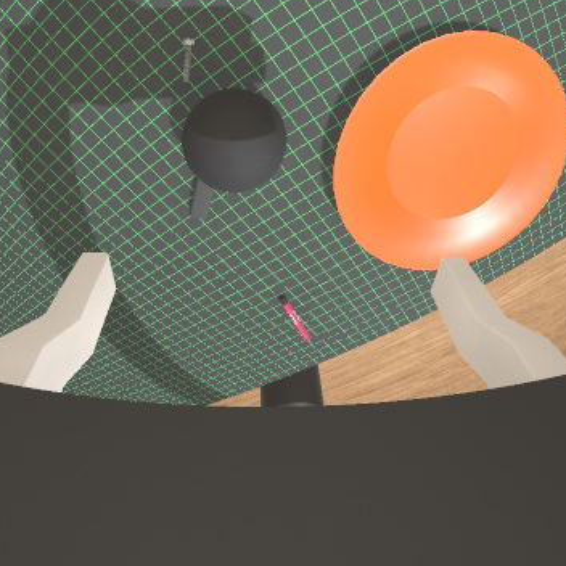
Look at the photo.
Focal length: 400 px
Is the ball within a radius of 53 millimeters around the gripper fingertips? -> No
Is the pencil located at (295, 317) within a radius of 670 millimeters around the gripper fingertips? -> Yes
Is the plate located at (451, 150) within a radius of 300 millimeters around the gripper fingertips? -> Yes
